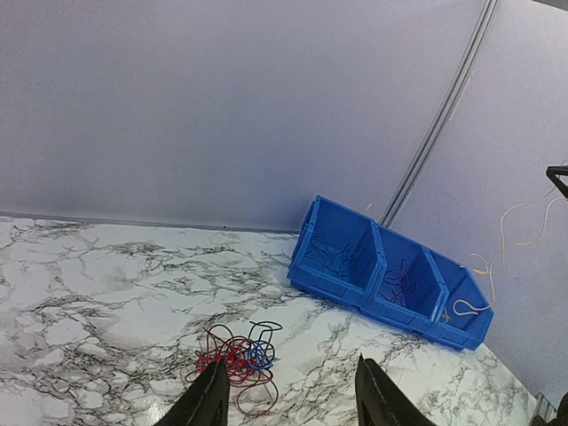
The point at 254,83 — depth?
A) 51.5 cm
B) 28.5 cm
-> A
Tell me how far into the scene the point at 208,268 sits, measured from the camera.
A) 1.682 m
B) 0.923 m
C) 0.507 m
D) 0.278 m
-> C
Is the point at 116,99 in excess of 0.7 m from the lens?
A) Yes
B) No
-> B
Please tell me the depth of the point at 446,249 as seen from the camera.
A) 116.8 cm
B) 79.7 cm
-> B
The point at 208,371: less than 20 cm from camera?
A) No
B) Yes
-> B
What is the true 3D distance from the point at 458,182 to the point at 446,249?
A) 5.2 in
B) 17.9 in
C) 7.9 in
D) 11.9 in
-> C
